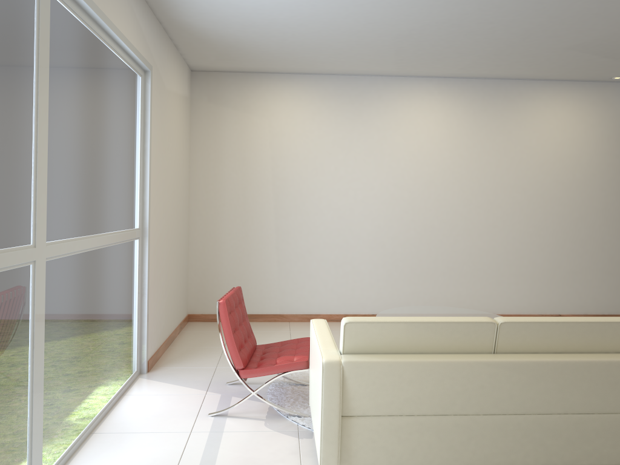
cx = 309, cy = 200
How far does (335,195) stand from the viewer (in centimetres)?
691

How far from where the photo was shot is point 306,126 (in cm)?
690

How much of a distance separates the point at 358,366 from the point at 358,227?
437 cm

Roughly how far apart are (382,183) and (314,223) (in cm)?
103

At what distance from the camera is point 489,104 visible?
7039 millimetres

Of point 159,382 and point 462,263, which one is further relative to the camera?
point 462,263

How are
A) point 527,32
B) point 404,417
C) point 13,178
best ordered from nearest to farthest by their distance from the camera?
point 13,178, point 404,417, point 527,32

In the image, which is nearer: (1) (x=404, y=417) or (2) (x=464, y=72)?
(1) (x=404, y=417)

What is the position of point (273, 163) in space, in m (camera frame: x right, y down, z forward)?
(-0.46, -0.48, 6.87)

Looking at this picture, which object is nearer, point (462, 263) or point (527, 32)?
point (527, 32)

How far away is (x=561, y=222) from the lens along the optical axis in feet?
23.2

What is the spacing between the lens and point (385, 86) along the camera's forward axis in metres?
6.96

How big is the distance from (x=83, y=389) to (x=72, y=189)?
49.8 inches

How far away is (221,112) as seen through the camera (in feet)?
22.4

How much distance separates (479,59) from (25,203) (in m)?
5.17

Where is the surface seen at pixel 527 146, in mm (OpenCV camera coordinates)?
(2868, -720, 7062)

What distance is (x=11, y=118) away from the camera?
2409 millimetres

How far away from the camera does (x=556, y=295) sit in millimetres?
7064

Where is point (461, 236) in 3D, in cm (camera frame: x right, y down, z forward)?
(197, 46, 700)

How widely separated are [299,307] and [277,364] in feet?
10.2

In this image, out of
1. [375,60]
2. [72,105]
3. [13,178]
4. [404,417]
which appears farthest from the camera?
[375,60]

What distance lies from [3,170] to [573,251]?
6.81m

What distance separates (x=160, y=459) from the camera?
10.2ft
